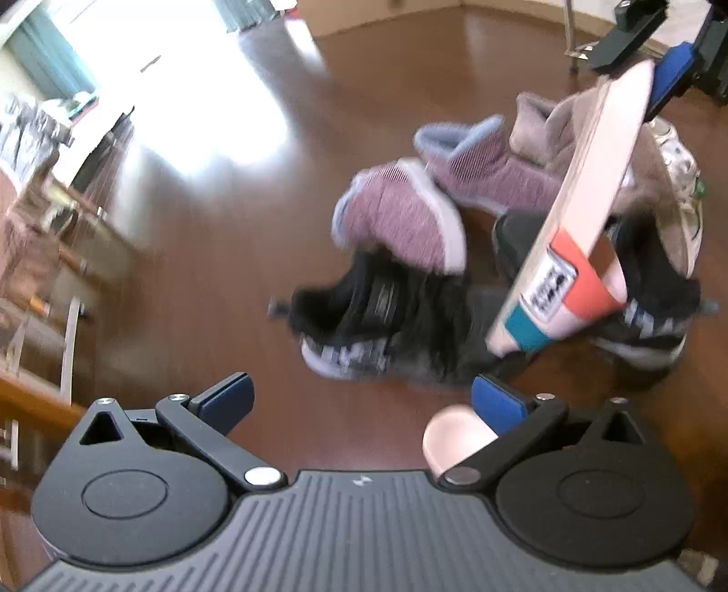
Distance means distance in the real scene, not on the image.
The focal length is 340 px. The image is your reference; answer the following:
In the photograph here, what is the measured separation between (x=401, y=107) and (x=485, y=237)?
392mm

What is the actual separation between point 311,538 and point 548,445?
0.07 metres

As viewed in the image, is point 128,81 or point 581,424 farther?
point 128,81

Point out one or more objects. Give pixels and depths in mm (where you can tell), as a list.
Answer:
- beige slipper [541,127]: 405 mm
- metal stand leg [568,41]: 532 mm
- brown wooden floor [272,205]: 586 mm
- white sneaker [683,181]

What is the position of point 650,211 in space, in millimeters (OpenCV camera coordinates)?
(245, -74, 208)

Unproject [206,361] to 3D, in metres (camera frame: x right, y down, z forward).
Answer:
(-0.236, 0.094, 0.456)

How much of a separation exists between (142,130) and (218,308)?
1.95 m

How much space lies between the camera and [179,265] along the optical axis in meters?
0.60

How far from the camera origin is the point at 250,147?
75.4 centimetres

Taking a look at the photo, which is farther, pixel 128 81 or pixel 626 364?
pixel 128 81

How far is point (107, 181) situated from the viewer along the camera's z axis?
1337mm

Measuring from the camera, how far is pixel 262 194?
0.61 meters

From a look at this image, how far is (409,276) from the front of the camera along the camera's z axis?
29.1cm

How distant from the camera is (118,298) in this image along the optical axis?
652mm

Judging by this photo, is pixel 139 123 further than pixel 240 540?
Yes

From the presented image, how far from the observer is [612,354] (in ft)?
0.93

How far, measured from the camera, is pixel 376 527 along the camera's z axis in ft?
0.15

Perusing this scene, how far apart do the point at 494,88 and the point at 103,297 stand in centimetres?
105.7
